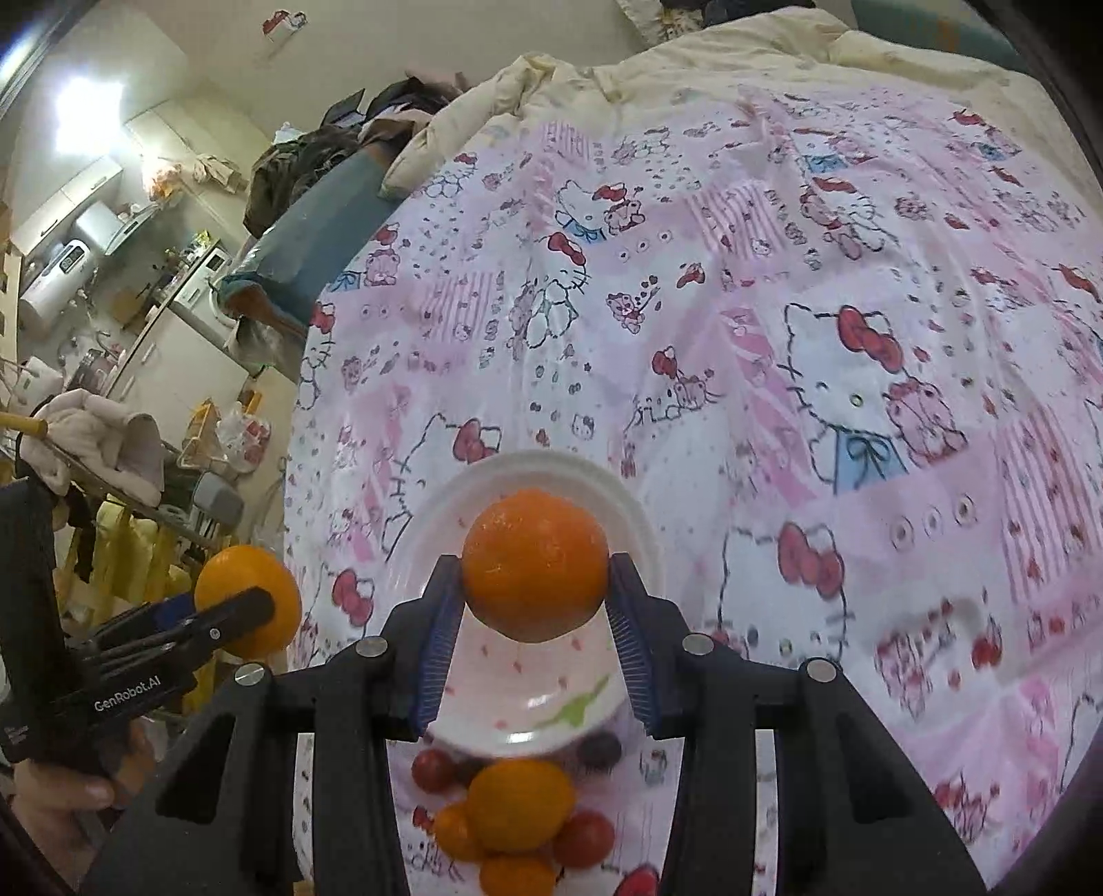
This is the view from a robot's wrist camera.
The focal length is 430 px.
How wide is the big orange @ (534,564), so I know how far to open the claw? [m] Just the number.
0.040
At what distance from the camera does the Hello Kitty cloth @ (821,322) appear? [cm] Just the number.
23.2
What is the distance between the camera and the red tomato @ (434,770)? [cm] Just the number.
20.7
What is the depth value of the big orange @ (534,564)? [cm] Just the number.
10.2
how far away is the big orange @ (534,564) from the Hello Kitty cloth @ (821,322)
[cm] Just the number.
26.5
